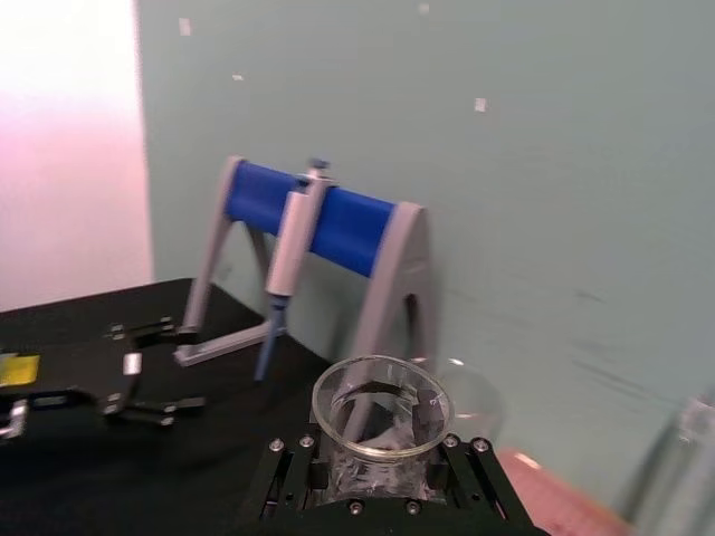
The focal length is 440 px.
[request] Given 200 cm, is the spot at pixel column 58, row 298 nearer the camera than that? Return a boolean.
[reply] True
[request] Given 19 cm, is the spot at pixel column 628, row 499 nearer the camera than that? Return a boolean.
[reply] False
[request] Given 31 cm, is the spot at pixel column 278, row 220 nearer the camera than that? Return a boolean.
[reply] False
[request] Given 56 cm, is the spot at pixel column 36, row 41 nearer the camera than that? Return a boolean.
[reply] False
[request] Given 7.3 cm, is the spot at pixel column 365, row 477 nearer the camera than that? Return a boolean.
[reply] False
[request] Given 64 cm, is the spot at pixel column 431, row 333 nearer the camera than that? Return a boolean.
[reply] True
